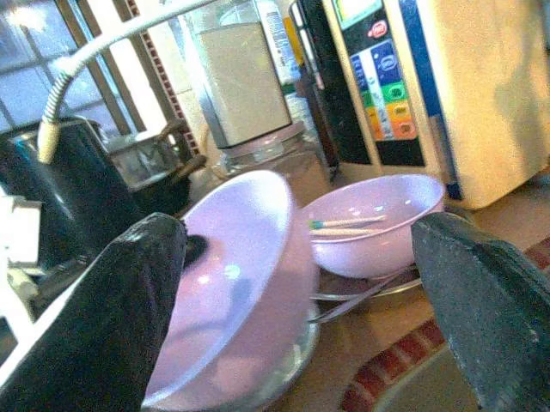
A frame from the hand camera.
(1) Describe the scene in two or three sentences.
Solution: A tilted view of a cluttered kitchen counter shows two pale purple bowls between the dark fingers of a gripper. The nearer bowl is tipped on its side, while the one behind it holds some thin, light-coloured sticks or handles. Behind them are a clear container, dark cookware, an appliance with a colourful label, and a window.
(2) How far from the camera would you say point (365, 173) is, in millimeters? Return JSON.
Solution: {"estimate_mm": 457}
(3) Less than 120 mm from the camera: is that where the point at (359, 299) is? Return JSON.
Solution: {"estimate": false}
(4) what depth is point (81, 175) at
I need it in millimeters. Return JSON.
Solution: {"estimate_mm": 432}
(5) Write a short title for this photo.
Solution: Purple Bowls on a Kitchen Counter
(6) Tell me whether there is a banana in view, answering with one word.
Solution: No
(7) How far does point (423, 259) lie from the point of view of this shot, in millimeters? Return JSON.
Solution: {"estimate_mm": 94}
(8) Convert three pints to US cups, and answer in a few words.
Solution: Six US cups
